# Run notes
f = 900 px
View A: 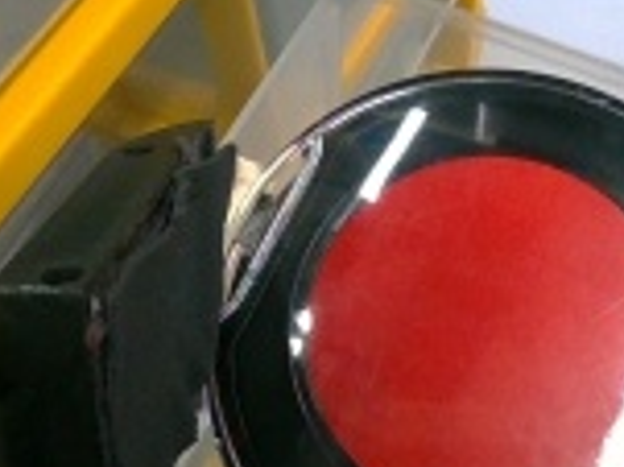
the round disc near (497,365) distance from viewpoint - 80 mm
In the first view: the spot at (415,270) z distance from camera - 84 mm
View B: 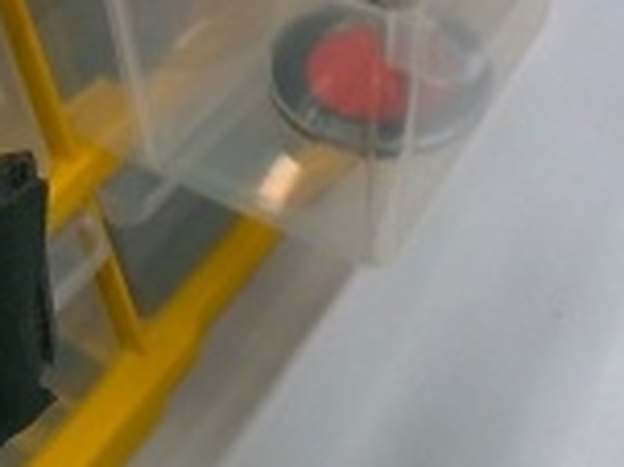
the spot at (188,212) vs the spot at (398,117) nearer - The spot at (398,117)
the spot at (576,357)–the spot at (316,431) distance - 101 mm
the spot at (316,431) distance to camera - 322 mm
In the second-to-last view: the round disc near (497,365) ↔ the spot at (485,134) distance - 23 mm
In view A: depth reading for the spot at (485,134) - 87 mm
